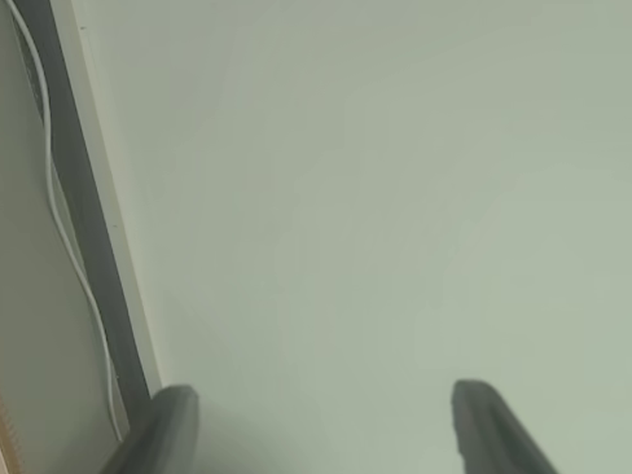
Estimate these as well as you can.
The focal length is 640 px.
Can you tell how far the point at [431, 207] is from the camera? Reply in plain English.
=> Somewhere near 68.0cm.
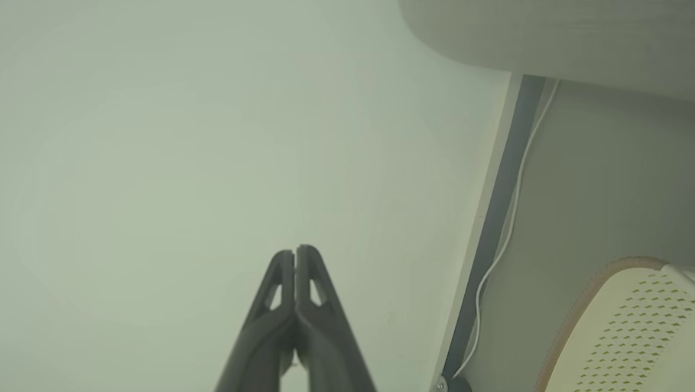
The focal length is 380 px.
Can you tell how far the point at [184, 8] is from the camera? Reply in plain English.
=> Somewhere near 54.6cm.
